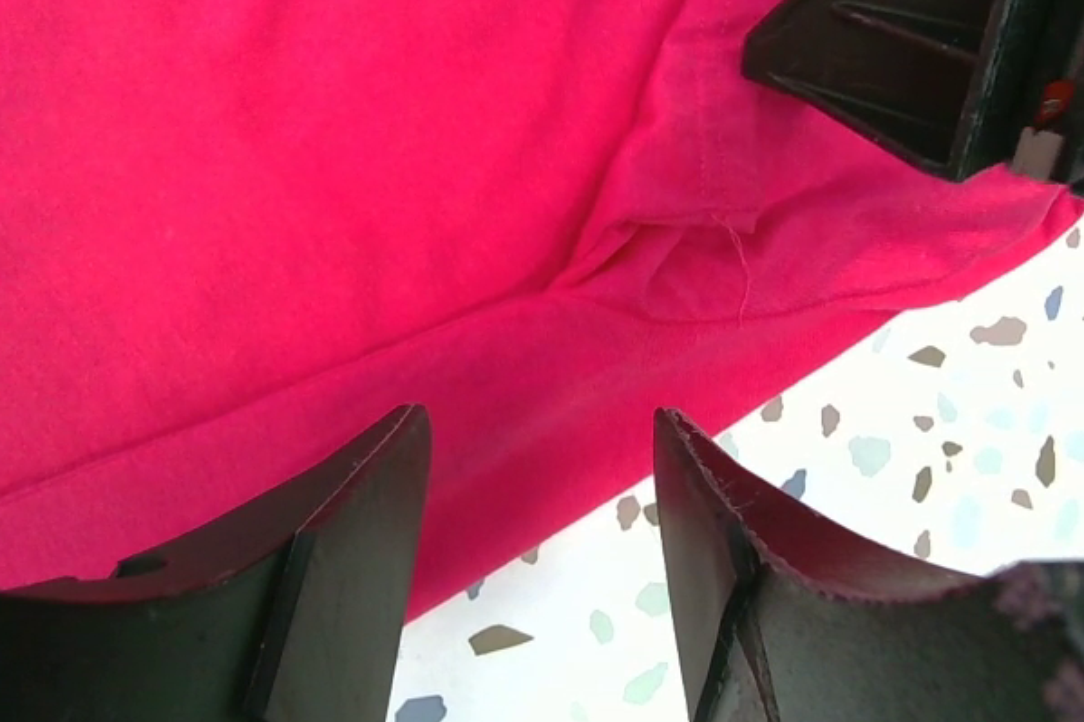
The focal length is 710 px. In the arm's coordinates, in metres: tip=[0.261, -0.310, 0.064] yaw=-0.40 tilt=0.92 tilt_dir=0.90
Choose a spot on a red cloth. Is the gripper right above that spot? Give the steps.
Red cloth: at (355, 142)
Where the gripper would land: (486, 399)
Error right in the image ≈ -0.036 m
Error up in the image ≈ 0.069 m
Image right, in the arm's axes = (cos(yaw), sin(yaw)) = (cos(-0.40), sin(-0.40)) = (0.921, -0.389)
Image up, in the arm's axes = (-sin(yaw), cos(yaw)) = (0.389, 0.921)
Move = error right × image right + error up × image up = -0.036 × (0.921, -0.389) + 0.069 × (0.389, 0.921) = (-0.006, 0.078) m
Goal = tip + move = (0.261, -0.310) + (-0.006, 0.078) = (0.255, -0.232) m
Length of the move = √((-0.006)² + 0.078²) = 0.078 m
Lined up (within 0.02 m)? 0.078 ≥ 0.02, so no
